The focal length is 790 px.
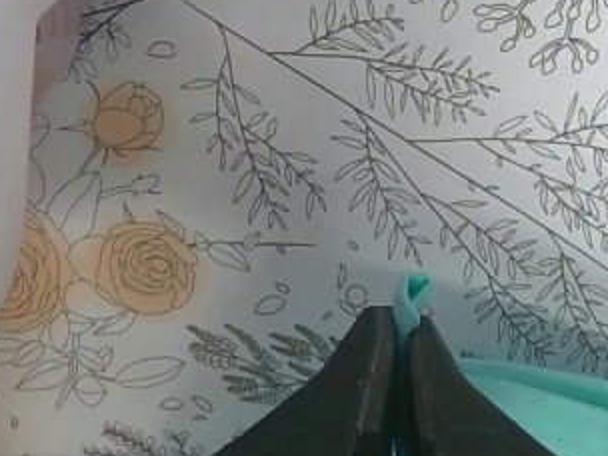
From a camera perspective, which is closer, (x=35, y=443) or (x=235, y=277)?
(x=235, y=277)

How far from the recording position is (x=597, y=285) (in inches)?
7.69

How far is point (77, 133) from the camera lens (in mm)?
209

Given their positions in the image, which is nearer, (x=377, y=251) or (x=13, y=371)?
(x=377, y=251)

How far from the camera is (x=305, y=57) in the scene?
0.193m

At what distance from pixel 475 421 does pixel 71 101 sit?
0.152 meters

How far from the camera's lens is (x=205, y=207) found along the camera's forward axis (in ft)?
0.685

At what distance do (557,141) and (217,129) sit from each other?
0.085 metres

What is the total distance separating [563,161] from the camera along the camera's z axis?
0.618 ft

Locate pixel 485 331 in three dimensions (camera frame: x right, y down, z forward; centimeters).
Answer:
(4.8, 2.7, 20.4)

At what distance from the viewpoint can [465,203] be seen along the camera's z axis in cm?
19.6

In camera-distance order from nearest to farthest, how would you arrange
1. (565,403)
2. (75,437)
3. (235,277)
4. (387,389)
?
(387,389) < (565,403) < (235,277) < (75,437)

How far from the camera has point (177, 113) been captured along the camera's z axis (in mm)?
203

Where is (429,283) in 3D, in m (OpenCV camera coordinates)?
(0.032, 0.014, 0.200)

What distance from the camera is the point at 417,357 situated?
4.51 inches

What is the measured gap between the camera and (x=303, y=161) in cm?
20.0

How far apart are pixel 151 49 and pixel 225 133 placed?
0.027 meters

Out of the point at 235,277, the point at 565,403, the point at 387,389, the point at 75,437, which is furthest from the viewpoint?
the point at 75,437

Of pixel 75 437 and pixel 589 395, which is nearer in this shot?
pixel 589 395

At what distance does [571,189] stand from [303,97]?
0.231 ft

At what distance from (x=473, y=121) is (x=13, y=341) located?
141 mm

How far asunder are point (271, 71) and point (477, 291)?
0.251 feet

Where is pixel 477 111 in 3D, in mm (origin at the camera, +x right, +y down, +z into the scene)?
(42, -29, 189)
